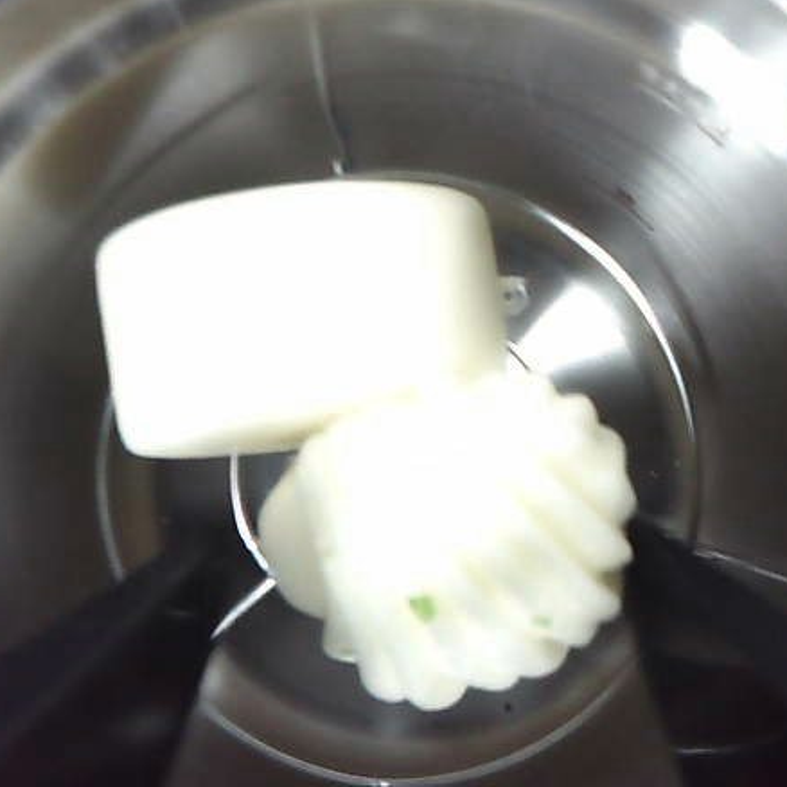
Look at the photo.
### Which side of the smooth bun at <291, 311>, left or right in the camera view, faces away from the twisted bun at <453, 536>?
left

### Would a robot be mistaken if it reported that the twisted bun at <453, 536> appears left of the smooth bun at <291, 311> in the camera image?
yes

